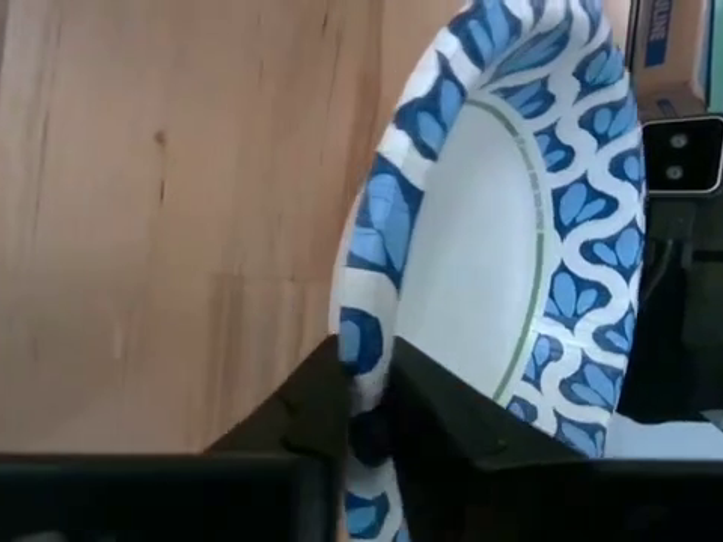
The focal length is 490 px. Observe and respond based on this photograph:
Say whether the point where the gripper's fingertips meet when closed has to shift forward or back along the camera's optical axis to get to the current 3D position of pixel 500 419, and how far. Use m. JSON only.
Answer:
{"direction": "back", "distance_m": 0.041}

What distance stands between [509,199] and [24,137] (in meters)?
0.158

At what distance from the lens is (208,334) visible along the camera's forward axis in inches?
4.56

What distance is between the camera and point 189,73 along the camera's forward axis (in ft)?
0.350

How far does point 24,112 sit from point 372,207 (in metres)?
0.066

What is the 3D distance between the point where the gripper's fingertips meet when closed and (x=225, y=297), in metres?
0.039

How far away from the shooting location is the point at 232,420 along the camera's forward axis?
123mm

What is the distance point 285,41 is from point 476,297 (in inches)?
4.41

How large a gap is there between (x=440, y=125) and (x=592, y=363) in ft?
0.515

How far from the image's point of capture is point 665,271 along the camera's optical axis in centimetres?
32.3

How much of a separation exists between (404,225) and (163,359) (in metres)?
0.062

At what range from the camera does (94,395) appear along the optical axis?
9.7 centimetres

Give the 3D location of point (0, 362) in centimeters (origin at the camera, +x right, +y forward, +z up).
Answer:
(-6.6, 8.4, -1.7)

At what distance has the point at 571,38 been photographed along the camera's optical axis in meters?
0.146

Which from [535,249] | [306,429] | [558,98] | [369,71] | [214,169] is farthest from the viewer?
[535,249]

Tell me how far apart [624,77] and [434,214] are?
83mm

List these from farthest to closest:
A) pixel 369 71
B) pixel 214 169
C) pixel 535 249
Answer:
1. pixel 535 249
2. pixel 369 71
3. pixel 214 169

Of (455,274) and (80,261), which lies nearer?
(80,261)

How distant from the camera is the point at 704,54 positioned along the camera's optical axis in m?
2.744

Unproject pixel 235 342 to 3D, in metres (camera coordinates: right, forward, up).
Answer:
(-0.032, 0.121, -0.018)

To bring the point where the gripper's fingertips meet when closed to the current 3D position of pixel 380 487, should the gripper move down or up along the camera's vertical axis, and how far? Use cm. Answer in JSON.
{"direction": "down", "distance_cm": 2.2}

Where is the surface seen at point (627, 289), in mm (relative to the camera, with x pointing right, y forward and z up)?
(110, 209, -8)

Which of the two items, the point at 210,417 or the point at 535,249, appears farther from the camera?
the point at 535,249

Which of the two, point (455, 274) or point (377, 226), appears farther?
point (455, 274)

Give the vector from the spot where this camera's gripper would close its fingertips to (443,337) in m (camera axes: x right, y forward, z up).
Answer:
(0.026, 0.064, -0.003)

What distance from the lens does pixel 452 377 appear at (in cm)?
8.4

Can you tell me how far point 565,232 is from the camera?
0.210 metres
